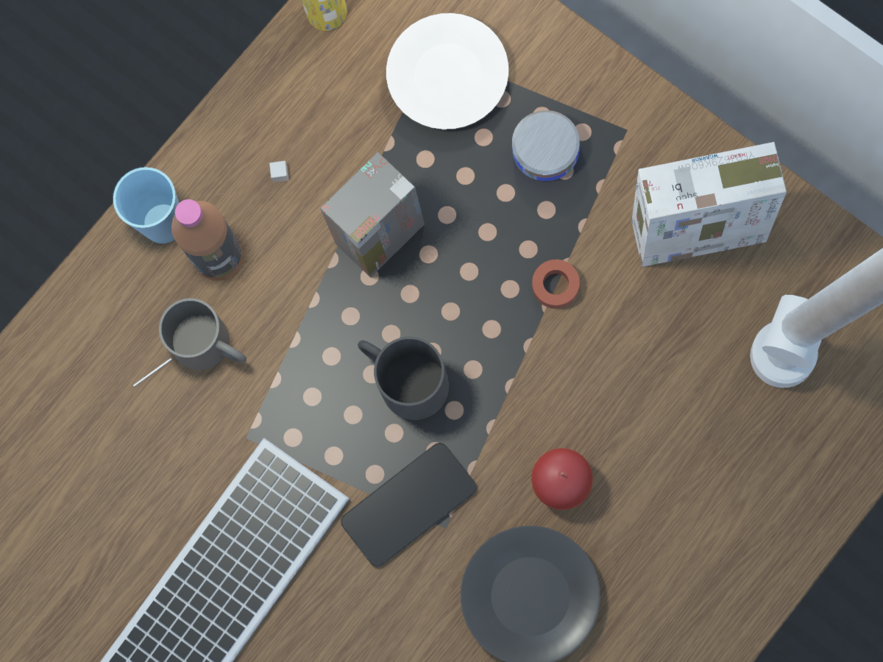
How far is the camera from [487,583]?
2266 millimetres

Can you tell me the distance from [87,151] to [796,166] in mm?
1351

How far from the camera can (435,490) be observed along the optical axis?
90.29 inches

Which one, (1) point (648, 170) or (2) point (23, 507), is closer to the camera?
(1) point (648, 170)

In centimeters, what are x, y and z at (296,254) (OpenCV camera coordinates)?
(-18.4, -9.7, 237.9)

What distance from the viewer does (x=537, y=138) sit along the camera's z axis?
7.731 ft

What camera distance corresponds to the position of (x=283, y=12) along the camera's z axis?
2453 mm

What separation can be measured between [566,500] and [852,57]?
0.622m

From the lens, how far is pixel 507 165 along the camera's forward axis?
2.388 m

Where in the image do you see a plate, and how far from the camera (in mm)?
(530,595), 2263 mm

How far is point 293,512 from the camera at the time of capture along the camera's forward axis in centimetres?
228.9

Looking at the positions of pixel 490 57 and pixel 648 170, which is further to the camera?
pixel 490 57

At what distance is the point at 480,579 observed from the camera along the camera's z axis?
2.263 metres

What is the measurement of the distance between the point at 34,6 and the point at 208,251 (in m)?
1.373

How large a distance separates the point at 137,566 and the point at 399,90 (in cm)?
68.5

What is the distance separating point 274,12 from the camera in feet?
11.180

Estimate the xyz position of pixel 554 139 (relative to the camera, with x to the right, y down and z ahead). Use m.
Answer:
(0.142, -0.240, 2.355)

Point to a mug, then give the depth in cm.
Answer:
(196, 335), 236.0 cm
